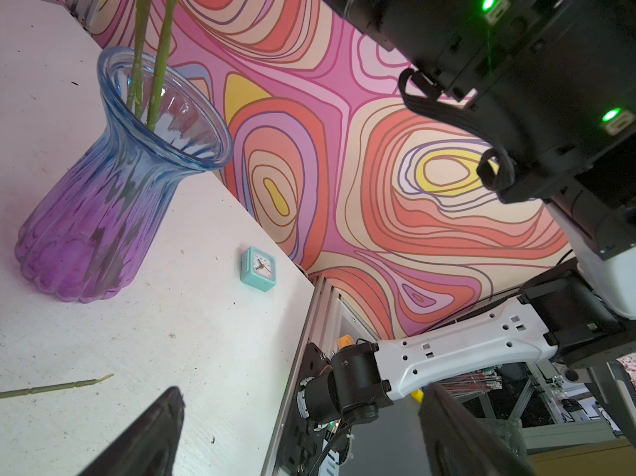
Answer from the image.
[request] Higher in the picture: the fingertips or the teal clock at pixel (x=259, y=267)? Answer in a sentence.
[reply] In the picture, the teal clock at pixel (x=259, y=267) appears higher than the fingertips.
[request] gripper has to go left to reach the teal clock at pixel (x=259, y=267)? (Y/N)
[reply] Y
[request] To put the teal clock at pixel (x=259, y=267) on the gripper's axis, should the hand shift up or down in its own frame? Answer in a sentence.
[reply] Move the gripper down.
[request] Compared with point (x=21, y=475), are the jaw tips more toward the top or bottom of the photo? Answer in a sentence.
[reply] The jaw tips are nearer the top of the photo than point (x=21, y=475).
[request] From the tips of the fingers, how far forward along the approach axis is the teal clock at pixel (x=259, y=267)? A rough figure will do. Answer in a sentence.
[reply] The teal clock at pixel (x=259, y=267) is 14in ahead.
